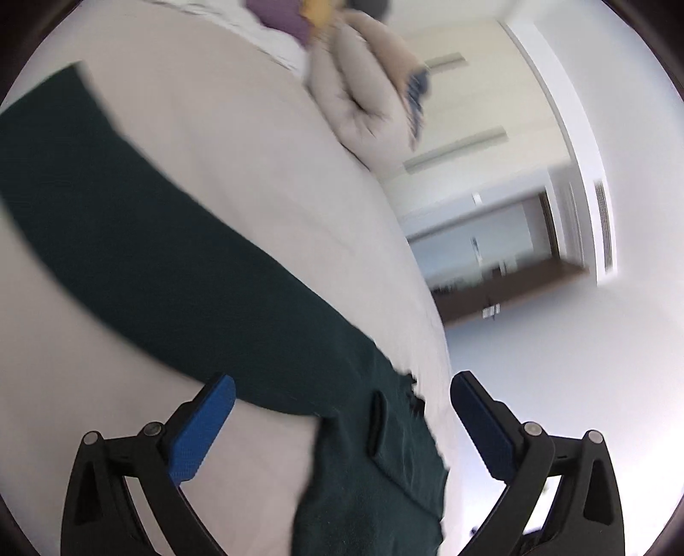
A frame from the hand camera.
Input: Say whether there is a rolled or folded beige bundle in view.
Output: Yes, near the top.
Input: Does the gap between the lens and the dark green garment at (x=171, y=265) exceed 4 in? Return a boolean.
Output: True
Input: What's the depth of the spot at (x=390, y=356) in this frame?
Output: 18.4 in
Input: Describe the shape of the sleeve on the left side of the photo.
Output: It is a long, flat strip that stretches out diagonally.
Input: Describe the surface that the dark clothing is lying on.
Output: It is lying on a broad, pale fabric surface that looks like a bed.
